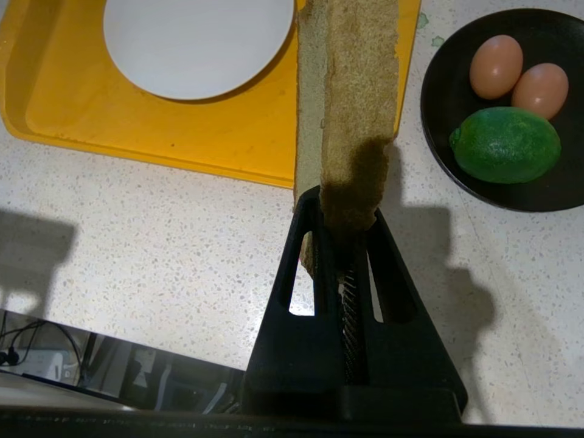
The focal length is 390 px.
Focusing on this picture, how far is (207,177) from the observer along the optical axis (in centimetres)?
39.8

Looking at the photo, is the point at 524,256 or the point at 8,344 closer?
the point at 524,256

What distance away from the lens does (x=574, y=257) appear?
34.8 centimetres

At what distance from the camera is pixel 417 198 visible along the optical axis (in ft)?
1.222

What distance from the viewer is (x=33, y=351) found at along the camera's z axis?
1232 mm

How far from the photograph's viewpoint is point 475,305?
350 millimetres

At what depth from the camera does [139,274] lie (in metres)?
0.388

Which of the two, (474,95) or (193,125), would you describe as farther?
(193,125)

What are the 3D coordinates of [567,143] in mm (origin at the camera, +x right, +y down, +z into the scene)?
(258, -70, 359)

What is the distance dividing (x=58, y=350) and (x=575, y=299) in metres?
1.358

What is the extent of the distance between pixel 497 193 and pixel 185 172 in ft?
0.987

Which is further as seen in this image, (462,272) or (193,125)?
(193,125)

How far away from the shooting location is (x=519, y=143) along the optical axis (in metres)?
0.305

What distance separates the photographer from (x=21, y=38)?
42.4cm

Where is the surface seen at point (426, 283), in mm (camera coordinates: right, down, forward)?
(124, 59, 357)

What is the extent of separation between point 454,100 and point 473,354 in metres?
0.237

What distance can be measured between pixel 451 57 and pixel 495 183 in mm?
131

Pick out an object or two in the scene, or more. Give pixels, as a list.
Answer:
- bread (356, 91)
